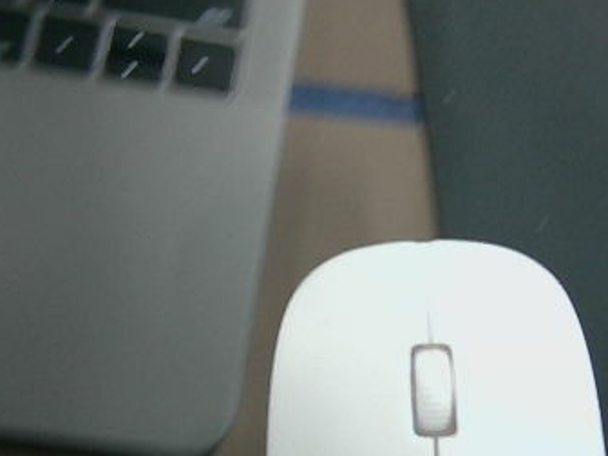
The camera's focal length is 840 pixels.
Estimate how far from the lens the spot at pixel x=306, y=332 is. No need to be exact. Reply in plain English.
Around 132 mm.

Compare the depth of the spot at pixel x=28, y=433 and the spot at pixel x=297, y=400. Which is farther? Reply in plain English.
My answer is the spot at pixel x=28, y=433.

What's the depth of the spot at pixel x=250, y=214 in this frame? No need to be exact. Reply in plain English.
I'd say 236 mm.

